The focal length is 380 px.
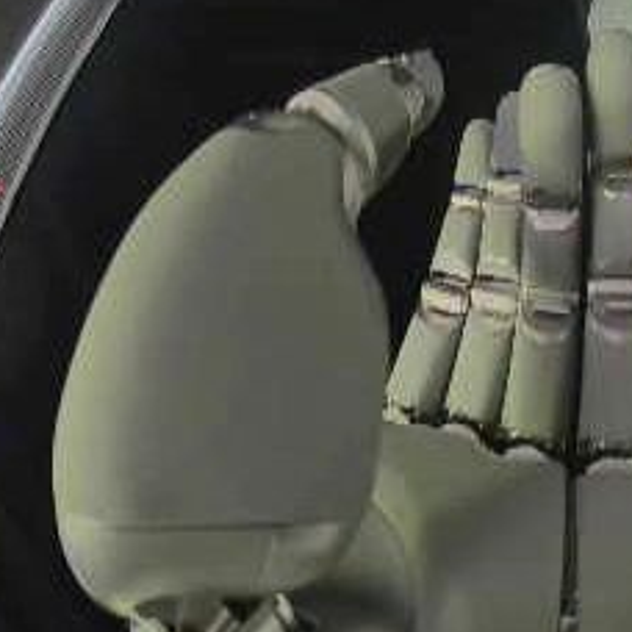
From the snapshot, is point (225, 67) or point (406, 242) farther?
point (225, 67)

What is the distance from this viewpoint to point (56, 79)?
1124 millimetres

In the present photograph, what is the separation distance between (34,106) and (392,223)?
1.363 m

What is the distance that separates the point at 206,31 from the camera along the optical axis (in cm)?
88.7

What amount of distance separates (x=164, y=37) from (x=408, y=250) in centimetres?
90.8

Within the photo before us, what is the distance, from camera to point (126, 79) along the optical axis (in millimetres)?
1003

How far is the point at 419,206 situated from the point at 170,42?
0.843 metres

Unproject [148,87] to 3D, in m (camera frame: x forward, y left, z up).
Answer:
(0.946, 0.499, 0.496)

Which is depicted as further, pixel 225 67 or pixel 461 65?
pixel 225 67

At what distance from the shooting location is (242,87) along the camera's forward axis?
0.802 meters

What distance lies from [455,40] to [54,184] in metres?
1.250

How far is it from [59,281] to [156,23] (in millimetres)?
700

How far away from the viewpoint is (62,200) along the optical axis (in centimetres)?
103.6

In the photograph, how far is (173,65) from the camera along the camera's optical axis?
0.921m

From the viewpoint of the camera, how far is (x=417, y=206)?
0.627 m

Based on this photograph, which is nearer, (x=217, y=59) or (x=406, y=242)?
(x=406, y=242)

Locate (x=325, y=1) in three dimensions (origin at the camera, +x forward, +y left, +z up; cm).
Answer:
(74.8, -1.0, 58.1)

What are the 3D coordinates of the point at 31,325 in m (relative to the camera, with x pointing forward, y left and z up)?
(1.023, 0.885, -0.073)

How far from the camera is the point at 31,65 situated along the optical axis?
1057mm

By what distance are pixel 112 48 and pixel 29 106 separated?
0.389 m

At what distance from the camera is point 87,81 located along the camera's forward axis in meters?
1.103
